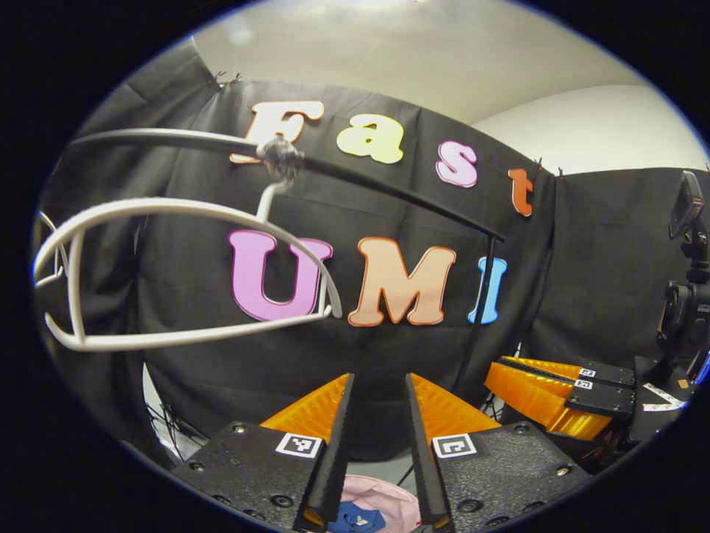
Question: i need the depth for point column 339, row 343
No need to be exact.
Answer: 61 centimeters from the camera.

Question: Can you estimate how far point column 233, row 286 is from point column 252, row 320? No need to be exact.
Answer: Close to 12 centimeters.

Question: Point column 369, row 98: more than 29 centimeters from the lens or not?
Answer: Yes

